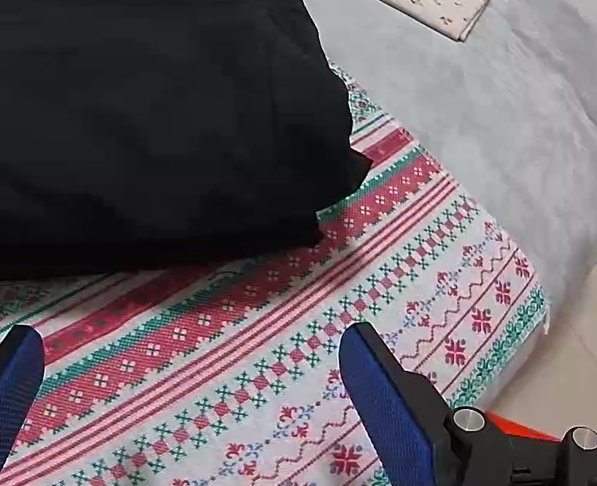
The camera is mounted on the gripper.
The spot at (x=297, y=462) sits 17 cm from the camera.
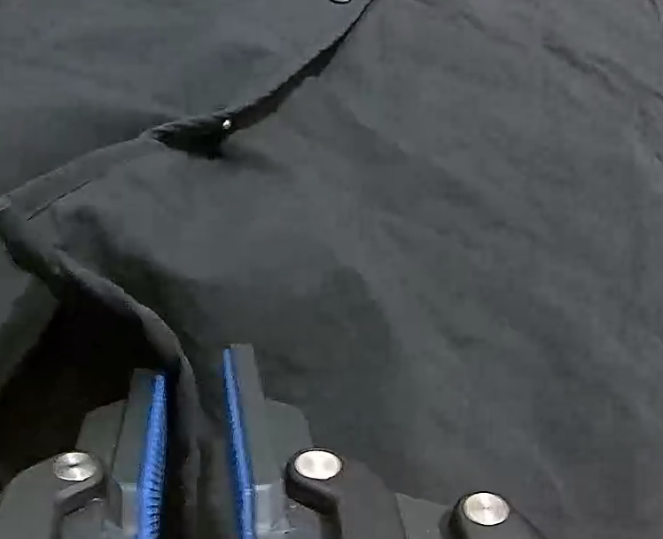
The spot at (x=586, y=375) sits 20 cm from the camera.
